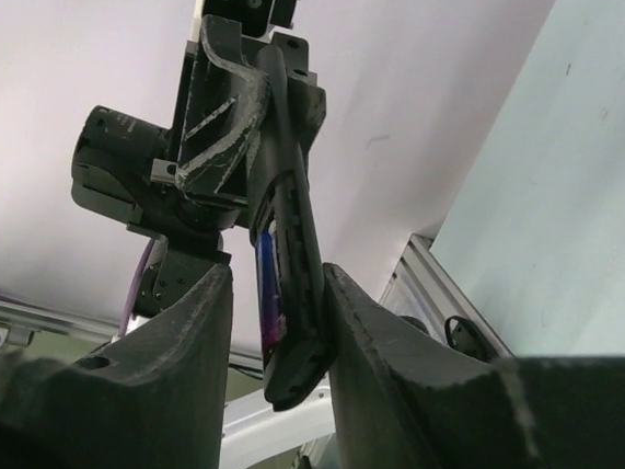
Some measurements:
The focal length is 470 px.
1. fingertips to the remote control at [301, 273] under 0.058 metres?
Yes.
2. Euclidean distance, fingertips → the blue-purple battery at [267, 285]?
From the fingertips, the distance to the blue-purple battery at [267, 285] comes to 0.012 metres.
